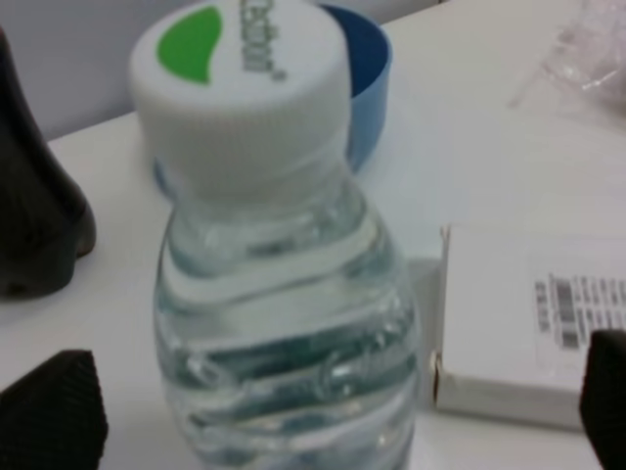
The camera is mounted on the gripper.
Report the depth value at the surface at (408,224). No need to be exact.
348 mm.
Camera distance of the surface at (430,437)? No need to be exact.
257 mm.
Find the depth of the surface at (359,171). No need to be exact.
386 mm.
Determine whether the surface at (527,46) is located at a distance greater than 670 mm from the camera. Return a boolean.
False
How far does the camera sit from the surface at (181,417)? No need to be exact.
260 mm.
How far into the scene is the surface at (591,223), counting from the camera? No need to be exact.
345 mm.
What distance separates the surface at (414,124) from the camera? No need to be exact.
425 mm.
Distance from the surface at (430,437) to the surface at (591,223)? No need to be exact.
168 mm.
